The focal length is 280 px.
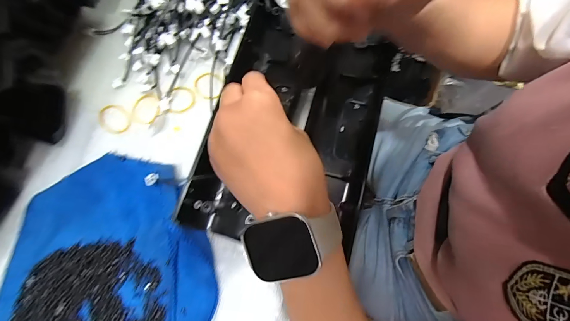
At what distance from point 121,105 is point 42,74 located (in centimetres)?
6.3

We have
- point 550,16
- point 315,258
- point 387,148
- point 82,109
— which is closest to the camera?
point 315,258

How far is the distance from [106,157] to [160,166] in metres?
0.048

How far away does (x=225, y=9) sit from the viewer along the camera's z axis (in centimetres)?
29.2

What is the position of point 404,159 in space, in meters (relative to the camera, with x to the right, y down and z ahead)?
(0.199, -0.002, 0.465)

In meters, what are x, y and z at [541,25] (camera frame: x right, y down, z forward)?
(0.214, -0.112, 0.233)

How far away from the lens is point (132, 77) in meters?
0.284

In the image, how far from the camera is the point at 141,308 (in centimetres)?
23.0

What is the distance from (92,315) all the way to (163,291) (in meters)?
0.056

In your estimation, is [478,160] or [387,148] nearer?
[478,160]

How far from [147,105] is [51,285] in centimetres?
17.2

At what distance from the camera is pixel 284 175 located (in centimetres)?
17.2

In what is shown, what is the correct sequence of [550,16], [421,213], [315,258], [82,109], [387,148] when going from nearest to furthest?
1. [315,258]
2. [550,16]
3. [82,109]
4. [421,213]
5. [387,148]

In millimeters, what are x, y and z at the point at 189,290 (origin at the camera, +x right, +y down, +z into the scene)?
(-81, 110, 237)

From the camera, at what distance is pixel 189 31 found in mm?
290

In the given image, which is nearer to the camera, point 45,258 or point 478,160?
point 45,258

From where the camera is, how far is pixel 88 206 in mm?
243

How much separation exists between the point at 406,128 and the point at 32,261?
0.519 meters

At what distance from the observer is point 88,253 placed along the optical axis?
235 millimetres

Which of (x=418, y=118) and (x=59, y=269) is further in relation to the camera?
(x=418, y=118)

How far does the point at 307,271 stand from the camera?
16.5 cm

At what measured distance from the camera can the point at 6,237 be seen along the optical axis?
24.1 cm

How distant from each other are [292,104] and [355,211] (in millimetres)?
120
